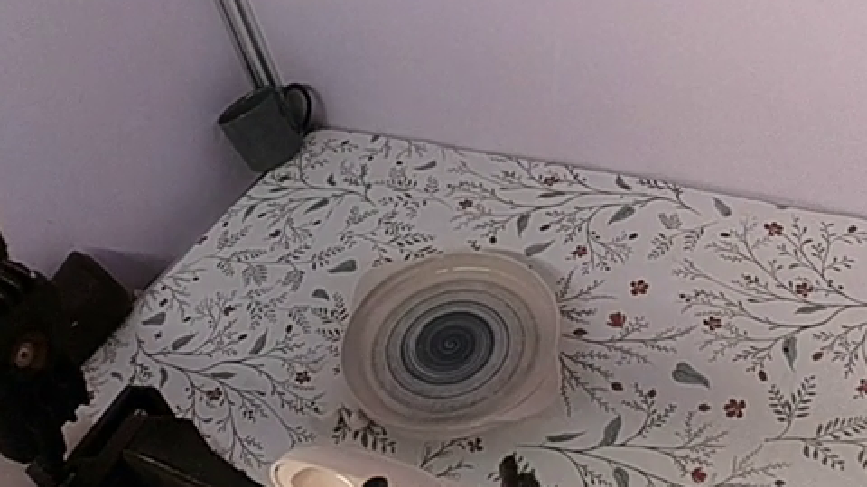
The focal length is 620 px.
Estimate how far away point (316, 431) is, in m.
0.469
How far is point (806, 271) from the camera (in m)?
0.469
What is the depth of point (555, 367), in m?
0.441
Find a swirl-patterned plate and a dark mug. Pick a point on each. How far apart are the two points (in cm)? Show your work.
Swirl-patterned plate: pixel (452, 343), depth ≈ 50.0 cm
Dark mug: pixel (264, 127), depth ≈ 77.8 cm
Gap in the image plane ≈ 31.7 cm
Depth gap = 77.8 - 50.0 = 27.8 cm
Straight-line distance = √(gap in the image plane² + depth gap²) = √(31.7² + 27.8²) = 42.2 cm
